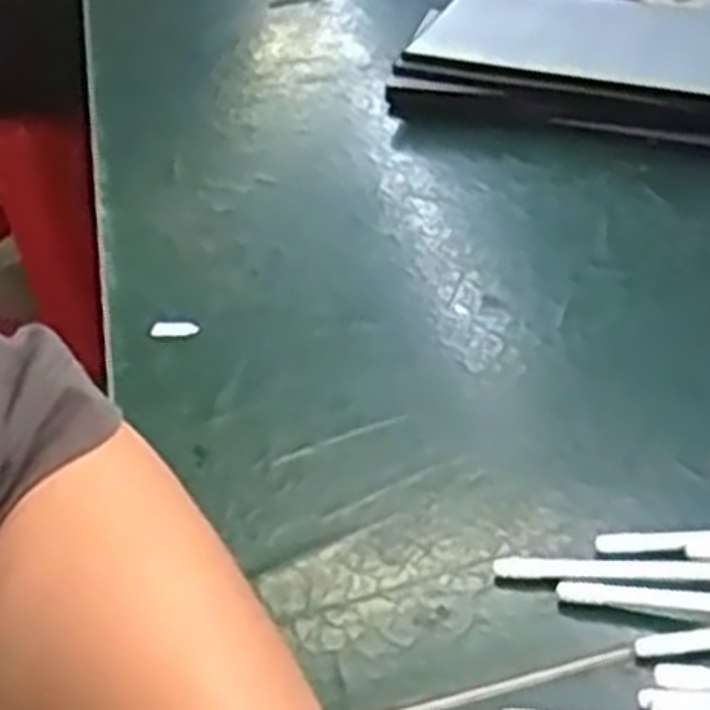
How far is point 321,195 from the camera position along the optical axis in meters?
0.55

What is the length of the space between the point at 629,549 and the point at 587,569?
1.5 cm

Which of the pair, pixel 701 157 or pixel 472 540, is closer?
pixel 472 540

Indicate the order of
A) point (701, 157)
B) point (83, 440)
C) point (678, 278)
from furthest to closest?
point (701, 157)
point (678, 278)
point (83, 440)

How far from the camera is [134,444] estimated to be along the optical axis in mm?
350

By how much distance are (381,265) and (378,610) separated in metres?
0.17

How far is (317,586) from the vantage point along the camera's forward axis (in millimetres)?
388

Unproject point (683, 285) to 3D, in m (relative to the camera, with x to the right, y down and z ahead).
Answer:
(0.128, -0.027, 0.471)

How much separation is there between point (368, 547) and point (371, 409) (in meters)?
0.06

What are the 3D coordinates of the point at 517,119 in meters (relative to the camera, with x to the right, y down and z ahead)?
(0.077, -0.111, 0.573)

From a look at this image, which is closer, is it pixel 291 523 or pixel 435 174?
pixel 291 523

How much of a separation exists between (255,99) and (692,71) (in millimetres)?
226

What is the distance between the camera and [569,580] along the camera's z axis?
0.37 metres

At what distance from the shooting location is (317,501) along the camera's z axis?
1.368 ft

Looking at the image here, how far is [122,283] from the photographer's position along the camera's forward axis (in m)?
0.52

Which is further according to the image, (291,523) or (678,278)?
(678,278)

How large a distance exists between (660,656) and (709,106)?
0.906 feet

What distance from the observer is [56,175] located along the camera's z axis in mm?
1345

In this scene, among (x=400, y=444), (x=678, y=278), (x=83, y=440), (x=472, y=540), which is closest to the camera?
(x=83, y=440)

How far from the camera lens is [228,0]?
0.72 m

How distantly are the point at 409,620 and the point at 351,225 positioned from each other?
0.686 ft

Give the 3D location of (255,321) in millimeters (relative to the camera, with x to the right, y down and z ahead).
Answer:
(-38, -13, 489)

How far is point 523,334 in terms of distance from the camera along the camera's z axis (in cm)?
46.6
